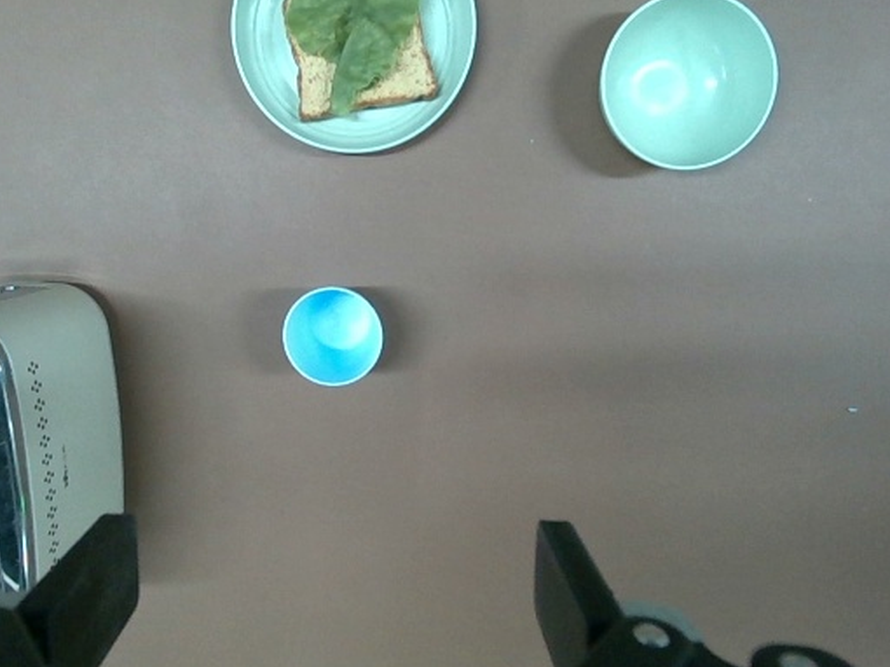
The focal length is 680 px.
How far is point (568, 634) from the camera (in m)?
0.124
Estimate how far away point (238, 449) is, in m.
0.622
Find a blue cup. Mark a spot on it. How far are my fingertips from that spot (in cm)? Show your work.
Where the fingertips would meet: pixel (338, 556), depth ≈ 16.4 cm
Blue cup: pixel (330, 329), depth ≈ 59.7 cm
Forward = object depth − fingertip depth = 59.7 − 16.4 = 43.3 cm
Right of the fingertips ≈ -3.4 cm
Down from the fingertips ≈ -3.7 cm
Total distance = √(forward² + right² + down²) = √(43.3² + (-3.4)² + (-3.7)²) = 43.6 cm
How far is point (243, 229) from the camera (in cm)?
59.4
